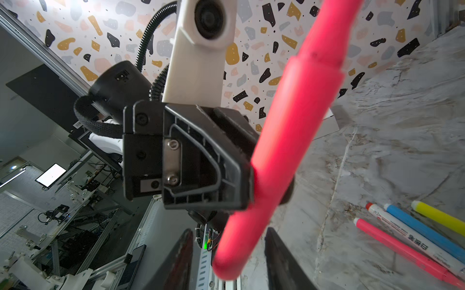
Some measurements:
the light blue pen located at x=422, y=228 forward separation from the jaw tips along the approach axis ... 90 millimeters
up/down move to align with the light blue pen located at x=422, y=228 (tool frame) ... Down by 108 millimeters
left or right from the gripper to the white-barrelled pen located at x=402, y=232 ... Right
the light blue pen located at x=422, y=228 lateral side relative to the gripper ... Right
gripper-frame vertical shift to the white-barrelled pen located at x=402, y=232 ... Down by 120 millimeters
